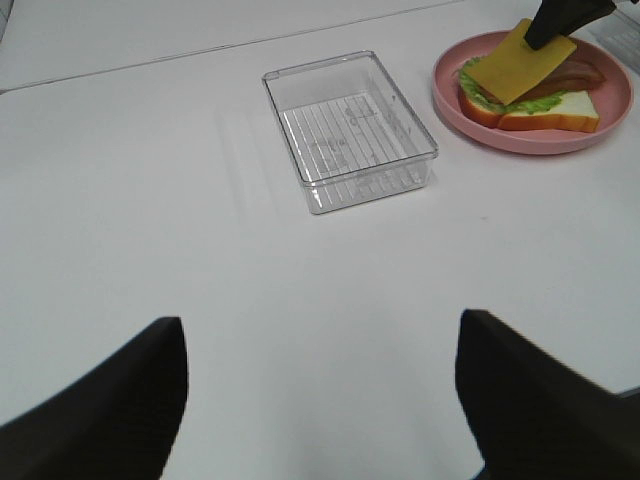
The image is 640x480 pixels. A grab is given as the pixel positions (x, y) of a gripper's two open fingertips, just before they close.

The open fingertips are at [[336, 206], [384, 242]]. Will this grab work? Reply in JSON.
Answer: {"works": false, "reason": "finger_hits_object"}

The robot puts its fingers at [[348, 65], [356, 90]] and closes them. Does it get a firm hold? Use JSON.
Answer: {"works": true}

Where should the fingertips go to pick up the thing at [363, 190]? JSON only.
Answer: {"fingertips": [[398, 151], [448, 159]]}

